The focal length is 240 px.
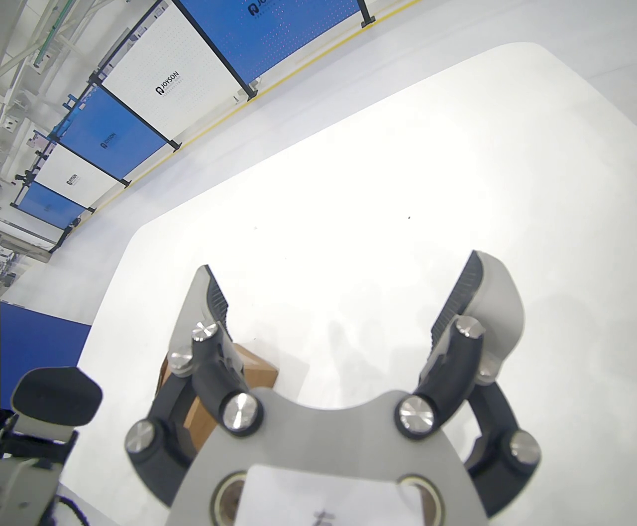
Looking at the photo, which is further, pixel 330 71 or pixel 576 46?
pixel 330 71

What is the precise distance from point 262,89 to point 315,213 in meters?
3.28

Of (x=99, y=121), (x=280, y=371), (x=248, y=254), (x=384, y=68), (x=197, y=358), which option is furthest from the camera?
(x=99, y=121)

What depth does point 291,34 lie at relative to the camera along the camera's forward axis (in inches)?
90.79

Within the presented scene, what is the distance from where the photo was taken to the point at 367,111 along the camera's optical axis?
401 mm

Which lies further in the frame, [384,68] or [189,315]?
[384,68]

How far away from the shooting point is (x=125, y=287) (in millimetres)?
562

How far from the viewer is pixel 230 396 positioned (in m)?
0.06

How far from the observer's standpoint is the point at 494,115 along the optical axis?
0.912 ft

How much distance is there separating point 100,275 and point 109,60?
2.51 metres

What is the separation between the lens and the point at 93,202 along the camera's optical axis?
416.0cm

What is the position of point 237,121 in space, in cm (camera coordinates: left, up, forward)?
(103.5, 156.9, 274.6)

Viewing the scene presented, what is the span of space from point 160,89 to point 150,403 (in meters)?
3.75

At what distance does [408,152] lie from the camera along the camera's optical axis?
1.035ft

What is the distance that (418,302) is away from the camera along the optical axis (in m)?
0.22

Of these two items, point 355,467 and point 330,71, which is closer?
point 355,467

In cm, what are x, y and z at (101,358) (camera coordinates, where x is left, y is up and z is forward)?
(47.3, -21.7, 46.8)

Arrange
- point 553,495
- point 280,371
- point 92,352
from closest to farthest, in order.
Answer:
point 553,495, point 280,371, point 92,352

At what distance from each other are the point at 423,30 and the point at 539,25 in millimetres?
796

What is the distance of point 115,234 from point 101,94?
179.1 cm

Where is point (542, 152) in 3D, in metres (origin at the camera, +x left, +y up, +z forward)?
(-0.215, 0.103, 0.231)

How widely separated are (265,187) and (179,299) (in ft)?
0.84

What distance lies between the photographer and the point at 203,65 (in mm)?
2562
